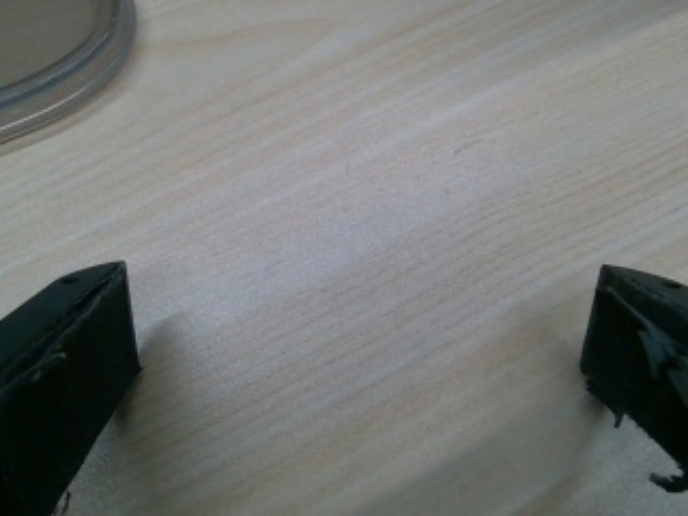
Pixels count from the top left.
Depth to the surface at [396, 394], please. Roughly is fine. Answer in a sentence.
The range from the camera to the surface at [396, 394] is 0.10m.
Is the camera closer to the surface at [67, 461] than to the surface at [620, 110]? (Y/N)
Y
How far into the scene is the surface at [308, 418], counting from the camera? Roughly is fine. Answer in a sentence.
The camera is separated from the surface at [308, 418] by 0.09m.
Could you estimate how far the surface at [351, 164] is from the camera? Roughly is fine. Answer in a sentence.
Measured from the camera, the surface at [351, 164] is 0.12m away.
